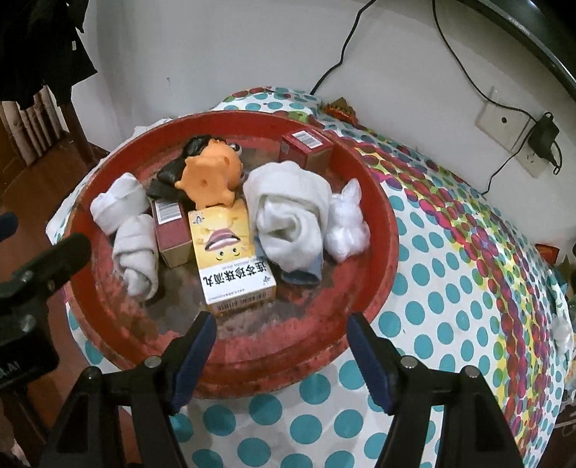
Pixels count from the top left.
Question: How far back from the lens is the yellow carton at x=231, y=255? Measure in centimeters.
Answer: Approx. 16.7 cm.

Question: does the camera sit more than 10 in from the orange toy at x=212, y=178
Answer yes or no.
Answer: No.

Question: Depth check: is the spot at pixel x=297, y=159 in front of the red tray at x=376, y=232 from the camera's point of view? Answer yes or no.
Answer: No.

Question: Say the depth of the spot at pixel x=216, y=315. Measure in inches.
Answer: Approx. 6.5 in.

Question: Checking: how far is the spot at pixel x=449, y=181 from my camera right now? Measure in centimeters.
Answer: Approx. 33.8 cm.

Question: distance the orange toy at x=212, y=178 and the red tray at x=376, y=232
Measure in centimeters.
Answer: Approx. 15.8 cm.

